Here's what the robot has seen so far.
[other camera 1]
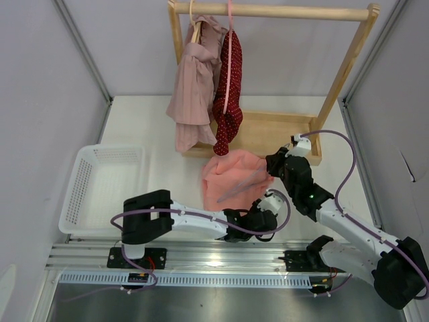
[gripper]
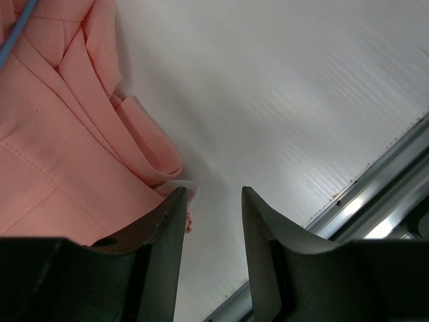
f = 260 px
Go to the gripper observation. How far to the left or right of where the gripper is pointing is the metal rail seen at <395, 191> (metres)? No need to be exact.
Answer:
0.13 m to the right
